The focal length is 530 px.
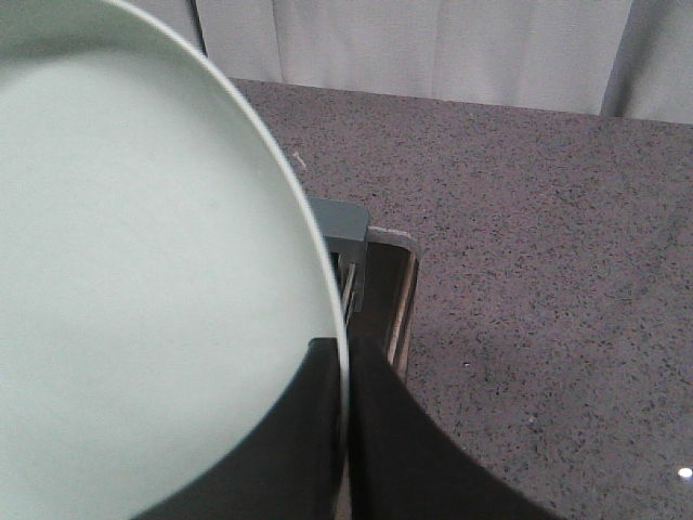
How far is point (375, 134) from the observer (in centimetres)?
47.0

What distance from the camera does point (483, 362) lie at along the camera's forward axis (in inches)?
12.89

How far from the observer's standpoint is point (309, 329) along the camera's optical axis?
0.419ft

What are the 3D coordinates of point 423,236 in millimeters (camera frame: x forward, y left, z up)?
(391, -60, 1)

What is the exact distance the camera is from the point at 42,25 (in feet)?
0.480

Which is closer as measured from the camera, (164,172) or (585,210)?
(164,172)

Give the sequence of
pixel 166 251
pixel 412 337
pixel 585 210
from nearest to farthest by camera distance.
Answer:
pixel 166 251, pixel 412 337, pixel 585 210

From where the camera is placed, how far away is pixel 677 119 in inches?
18.20

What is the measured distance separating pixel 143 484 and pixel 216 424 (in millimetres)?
28

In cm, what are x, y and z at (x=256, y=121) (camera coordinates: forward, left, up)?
(11.5, 1.9, 2.5)

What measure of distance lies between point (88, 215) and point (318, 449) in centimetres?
11.1

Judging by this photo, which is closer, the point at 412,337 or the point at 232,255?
the point at 232,255

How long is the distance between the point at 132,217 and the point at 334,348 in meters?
0.076

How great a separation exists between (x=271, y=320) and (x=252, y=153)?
0.140ft

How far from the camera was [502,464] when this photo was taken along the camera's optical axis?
28.8 centimetres

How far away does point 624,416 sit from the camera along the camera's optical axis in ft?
0.993

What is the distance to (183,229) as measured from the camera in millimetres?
144

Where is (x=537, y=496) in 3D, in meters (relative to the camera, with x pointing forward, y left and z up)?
(0.281, -0.103, -0.137)

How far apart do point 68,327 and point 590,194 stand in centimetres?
37.9

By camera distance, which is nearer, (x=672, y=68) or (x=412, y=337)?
(x=412, y=337)

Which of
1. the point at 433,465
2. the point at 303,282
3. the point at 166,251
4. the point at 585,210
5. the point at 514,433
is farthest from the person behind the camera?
the point at 585,210

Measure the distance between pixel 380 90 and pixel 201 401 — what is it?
0.415 metres

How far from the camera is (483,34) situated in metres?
0.446
